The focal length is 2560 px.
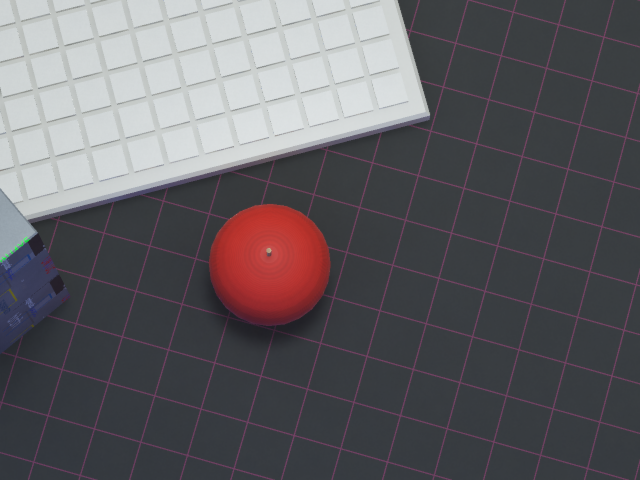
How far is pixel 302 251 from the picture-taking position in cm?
129.5

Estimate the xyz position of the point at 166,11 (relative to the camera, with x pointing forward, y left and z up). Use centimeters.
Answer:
(136.0, 8.2, 12.1)

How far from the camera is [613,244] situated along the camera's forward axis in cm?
135.2

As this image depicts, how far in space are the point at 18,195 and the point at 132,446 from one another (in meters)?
0.144

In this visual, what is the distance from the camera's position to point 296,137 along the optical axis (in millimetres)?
1347

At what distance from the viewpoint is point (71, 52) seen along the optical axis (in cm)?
135.2

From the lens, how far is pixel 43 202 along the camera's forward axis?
4.395 ft

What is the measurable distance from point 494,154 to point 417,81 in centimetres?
5.7

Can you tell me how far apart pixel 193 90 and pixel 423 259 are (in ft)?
0.494

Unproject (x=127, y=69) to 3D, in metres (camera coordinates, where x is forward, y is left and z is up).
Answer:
(1.354, 0.102, 0.090)

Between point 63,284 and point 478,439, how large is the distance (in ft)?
0.753

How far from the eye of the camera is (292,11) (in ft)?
4.454

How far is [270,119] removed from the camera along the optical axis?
134.6 centimetres

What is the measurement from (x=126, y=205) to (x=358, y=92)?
0.136 m

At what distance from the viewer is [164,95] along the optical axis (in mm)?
1351

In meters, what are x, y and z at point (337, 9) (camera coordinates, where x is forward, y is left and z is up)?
(1.358, -0.009, 0.122)

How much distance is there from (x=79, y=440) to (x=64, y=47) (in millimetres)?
208

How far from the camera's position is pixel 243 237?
1.295 m
